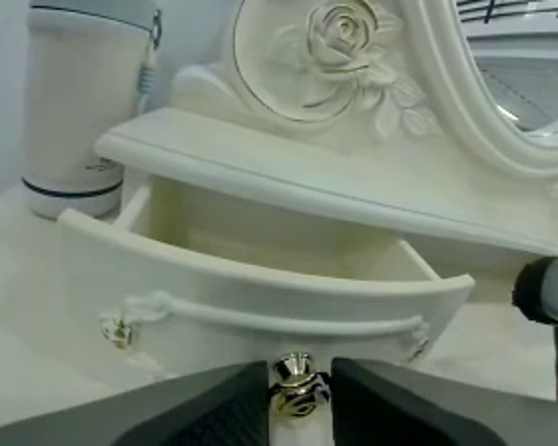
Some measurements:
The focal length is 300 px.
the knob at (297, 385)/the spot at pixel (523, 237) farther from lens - The spot at pixel (523, 237).
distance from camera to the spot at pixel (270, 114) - 245 mm.
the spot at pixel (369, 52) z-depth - 232 mm.
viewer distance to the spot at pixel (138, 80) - 213 mm.
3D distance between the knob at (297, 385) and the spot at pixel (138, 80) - 235 mm.
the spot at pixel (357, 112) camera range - 257 mm.
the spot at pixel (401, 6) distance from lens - 214 mm.
